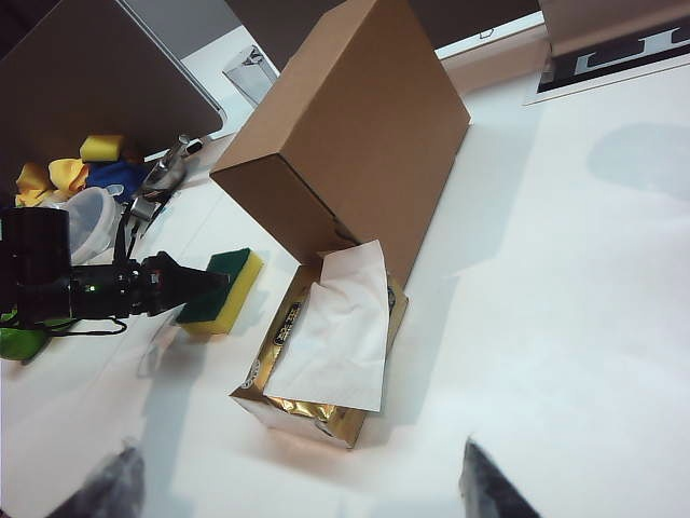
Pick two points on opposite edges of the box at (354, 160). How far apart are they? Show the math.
True size ≈ 24.2 cm
Endpoints: (290, 252), (432, 52)
Size in the image = √((432 - 290)² + (252 - 52)²) = 245 px
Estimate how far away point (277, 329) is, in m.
0.40
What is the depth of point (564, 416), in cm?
29.6
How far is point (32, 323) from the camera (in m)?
0.49
